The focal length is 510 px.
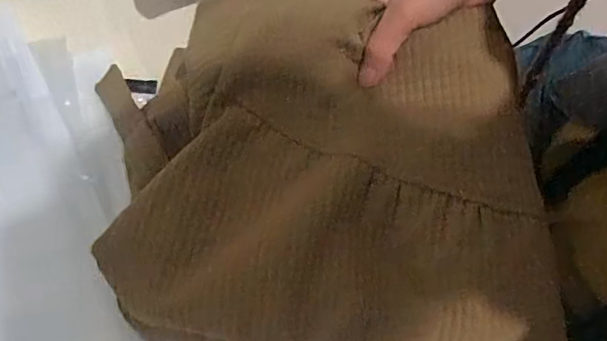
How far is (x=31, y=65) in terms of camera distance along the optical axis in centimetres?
41.8

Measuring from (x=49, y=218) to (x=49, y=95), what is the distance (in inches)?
3.82

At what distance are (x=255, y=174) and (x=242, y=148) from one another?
0.02 meters

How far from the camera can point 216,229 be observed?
0.32 meters

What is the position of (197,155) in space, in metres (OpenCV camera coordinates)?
(-0.070, -0.010, 0.341)

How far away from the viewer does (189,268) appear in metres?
0.32

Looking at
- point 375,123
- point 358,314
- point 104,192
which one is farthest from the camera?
point 104,192

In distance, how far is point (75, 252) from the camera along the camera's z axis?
395 mm

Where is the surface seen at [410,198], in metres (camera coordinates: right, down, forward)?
(0.069, 0.018, 0.321)

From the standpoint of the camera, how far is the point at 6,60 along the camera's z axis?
416 mm

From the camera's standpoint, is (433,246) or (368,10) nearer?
(433,246)

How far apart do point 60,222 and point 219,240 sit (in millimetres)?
155

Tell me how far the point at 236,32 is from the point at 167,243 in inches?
5.98

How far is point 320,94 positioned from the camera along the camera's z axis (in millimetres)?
360

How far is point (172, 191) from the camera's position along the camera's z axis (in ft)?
1.09

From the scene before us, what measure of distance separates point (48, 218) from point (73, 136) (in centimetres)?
6.7

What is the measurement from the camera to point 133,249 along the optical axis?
0.32 metres

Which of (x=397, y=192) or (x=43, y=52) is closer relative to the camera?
(x=397, y=192)

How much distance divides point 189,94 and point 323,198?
12.0 cm

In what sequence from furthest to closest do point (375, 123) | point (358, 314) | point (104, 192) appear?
1. point (104, 192)
2. point (375, 123)
3. point (358, 314)

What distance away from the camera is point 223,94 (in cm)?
35.5

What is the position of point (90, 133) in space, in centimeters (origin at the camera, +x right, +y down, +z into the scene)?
(-16.8, -2.8, 41.2)

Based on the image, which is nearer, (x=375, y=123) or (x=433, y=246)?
(x=433, y=246)
